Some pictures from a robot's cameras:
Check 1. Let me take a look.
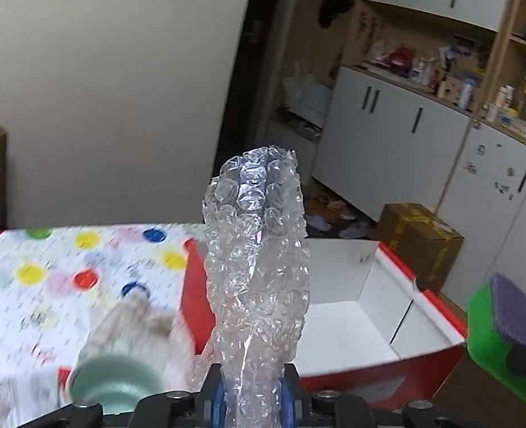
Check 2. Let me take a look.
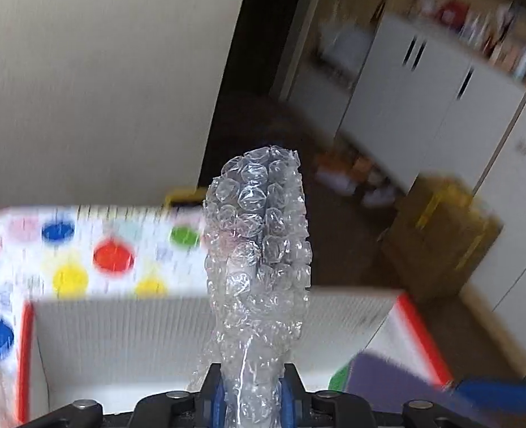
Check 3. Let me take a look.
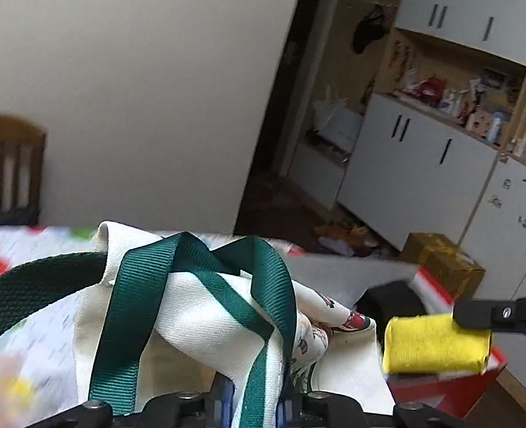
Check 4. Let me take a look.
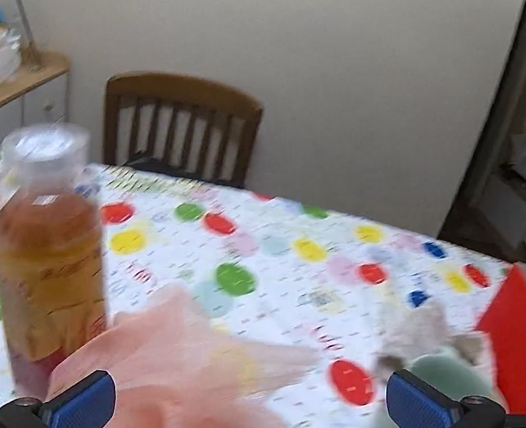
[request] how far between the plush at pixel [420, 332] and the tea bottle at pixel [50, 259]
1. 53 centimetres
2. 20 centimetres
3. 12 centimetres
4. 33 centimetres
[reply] 4
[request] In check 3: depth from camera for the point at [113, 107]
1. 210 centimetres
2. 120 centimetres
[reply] 2
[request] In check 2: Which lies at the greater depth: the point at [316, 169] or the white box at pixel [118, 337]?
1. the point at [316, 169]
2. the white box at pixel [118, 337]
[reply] 1
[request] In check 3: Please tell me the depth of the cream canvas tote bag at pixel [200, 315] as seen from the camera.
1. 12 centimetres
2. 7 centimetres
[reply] 1
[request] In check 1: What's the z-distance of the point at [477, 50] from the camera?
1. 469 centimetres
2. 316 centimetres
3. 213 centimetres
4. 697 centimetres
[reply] 3
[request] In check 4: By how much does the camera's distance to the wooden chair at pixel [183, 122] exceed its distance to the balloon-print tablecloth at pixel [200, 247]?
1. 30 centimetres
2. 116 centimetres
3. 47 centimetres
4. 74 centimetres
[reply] 4
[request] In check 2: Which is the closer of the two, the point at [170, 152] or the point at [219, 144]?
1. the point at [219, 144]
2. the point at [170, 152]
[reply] 2
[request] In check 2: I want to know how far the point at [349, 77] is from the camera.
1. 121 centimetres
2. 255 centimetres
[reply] 2
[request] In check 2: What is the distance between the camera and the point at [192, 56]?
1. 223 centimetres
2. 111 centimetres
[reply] 2
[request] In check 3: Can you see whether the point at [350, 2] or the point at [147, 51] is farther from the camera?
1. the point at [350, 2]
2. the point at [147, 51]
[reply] 1
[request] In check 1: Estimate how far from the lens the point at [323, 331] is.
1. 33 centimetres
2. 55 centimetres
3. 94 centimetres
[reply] 2
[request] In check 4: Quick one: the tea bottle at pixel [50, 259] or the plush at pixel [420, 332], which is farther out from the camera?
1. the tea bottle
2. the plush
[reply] 2
